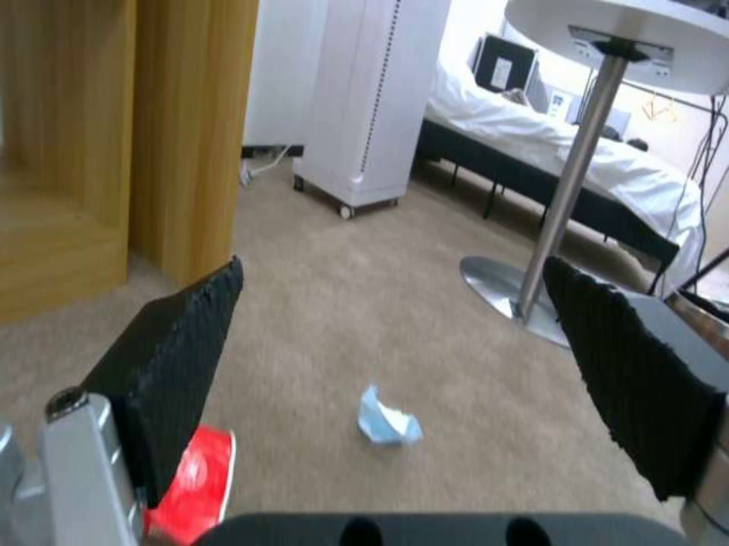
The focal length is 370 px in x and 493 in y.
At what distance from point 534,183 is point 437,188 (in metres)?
0.601

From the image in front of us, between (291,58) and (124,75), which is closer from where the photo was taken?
(124,75)

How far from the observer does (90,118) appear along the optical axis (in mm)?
639

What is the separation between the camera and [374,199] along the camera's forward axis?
1522mm

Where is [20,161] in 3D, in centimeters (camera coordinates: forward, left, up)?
(75.2, 70.8, 16.8)

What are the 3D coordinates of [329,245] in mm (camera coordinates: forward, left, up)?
(1174, 115, 60)

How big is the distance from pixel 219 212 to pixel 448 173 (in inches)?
103.70

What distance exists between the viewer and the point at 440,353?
0.869 m

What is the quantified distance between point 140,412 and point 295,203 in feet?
4.423

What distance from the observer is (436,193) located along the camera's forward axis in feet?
7.675

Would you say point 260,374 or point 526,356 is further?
point 526,356

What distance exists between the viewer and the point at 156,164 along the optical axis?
72.3 centimetres

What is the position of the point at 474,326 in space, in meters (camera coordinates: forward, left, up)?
(1.043, -0.309, -0.118)

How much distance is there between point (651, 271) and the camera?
2136 millimetres

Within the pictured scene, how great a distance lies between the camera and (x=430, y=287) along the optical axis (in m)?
1.160

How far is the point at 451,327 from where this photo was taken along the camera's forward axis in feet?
3.248

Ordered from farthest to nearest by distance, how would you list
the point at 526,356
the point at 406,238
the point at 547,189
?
the point at 547,189 → the point at 406,238 → the point at 526,356

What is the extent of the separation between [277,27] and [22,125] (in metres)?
1.019

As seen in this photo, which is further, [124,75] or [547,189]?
[547,189]

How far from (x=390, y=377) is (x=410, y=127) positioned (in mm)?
1064

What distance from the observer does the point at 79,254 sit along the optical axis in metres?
0.619

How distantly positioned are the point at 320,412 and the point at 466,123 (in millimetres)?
1955

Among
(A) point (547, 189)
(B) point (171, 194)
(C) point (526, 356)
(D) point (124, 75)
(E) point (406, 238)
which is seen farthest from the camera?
(A) point (547, 189)
